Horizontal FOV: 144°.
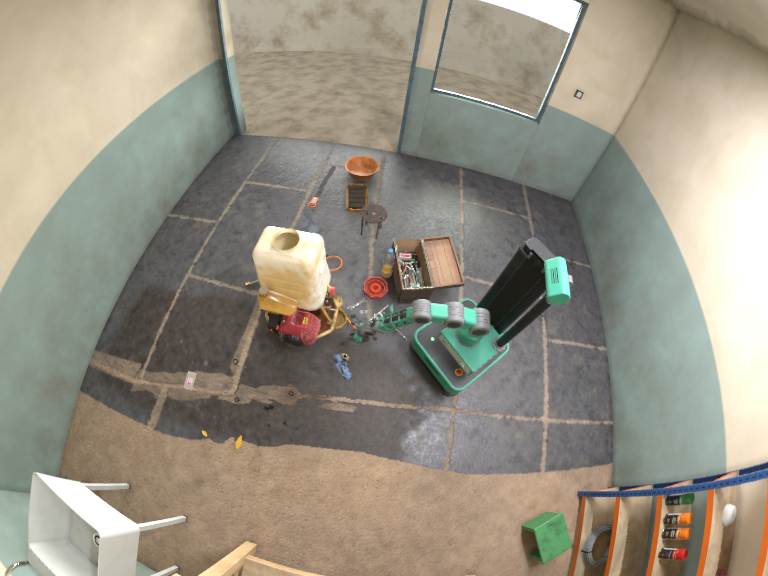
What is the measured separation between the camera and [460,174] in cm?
312.1

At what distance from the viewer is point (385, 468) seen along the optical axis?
5.333 feet

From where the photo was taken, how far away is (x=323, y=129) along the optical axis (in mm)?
3349

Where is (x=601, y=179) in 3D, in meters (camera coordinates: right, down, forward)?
(2.337, -1.166, 2.563)

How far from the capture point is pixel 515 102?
184.28 inches

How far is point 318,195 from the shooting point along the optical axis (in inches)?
106.92

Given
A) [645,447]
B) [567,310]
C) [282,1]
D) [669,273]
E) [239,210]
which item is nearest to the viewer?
[645,447]

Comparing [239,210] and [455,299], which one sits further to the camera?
[239,210]

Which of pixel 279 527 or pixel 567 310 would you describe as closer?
pixel 279 527

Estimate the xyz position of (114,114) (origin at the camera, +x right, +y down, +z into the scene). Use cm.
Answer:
(-202.4, -130.3, 138.7)

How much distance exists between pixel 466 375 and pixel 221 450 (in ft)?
5.254

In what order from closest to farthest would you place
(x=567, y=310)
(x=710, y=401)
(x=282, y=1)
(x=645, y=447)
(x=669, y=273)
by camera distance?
1. (x=710, y=401)
2. (x=645, y=447)
3. (x=669, y=273)
4. (x=567, y=310)
5. (x=282, y=1)

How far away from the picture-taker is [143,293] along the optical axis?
200.6 centimetres

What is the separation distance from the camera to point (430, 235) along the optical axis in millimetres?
2596

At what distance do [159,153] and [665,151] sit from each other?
4.397 meters

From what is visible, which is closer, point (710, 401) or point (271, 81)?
point (710, 401)

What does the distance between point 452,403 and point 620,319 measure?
1.680 metres

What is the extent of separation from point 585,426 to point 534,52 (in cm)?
656.9

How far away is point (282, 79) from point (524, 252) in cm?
511.2

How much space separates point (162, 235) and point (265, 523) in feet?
8.319

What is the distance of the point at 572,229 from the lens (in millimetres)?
2920

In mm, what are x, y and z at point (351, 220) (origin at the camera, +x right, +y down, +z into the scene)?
(-281, -584, 2591)

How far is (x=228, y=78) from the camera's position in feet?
8.194
